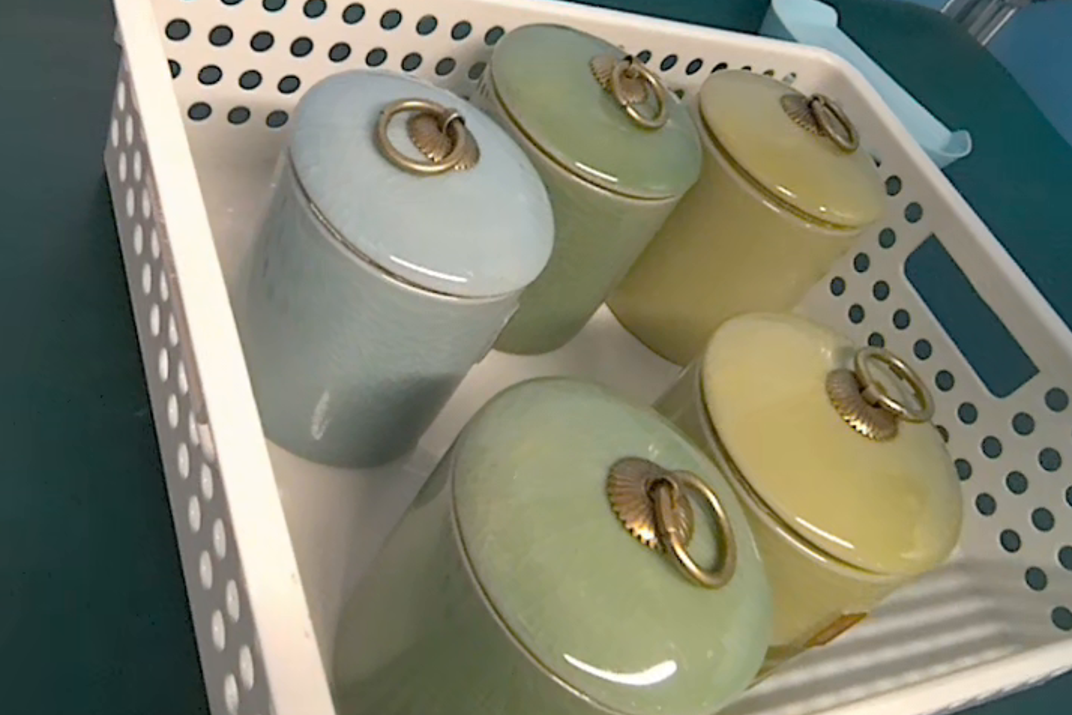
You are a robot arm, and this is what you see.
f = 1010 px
Check the length of the pale blue canister at [400, 254]. -> Roughly 10.5 cm.
Tell me if the pale blue canister at [400, 254] would slide into a 16 cm opening without touching the sides. Return a boolean. -> True
Depth of the pale blue canister at [400, 254] from the viewer? -> Roughly 24.6 cm.
distance from camera to the green canister at [610, 141]? -> Roughly 30.7 cm.
